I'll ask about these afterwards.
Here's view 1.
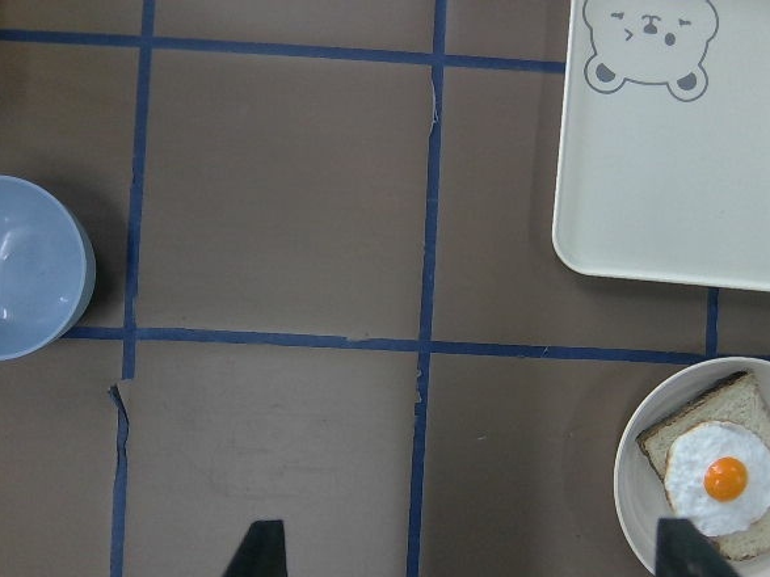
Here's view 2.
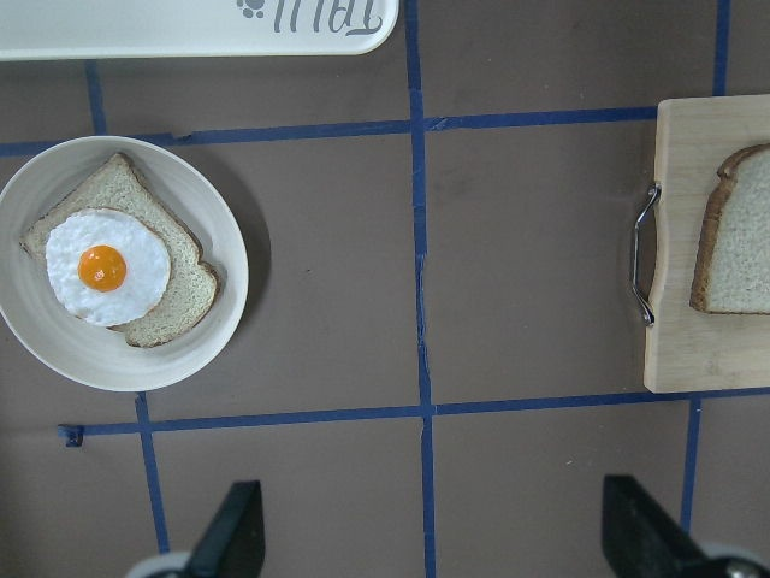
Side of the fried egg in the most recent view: left.
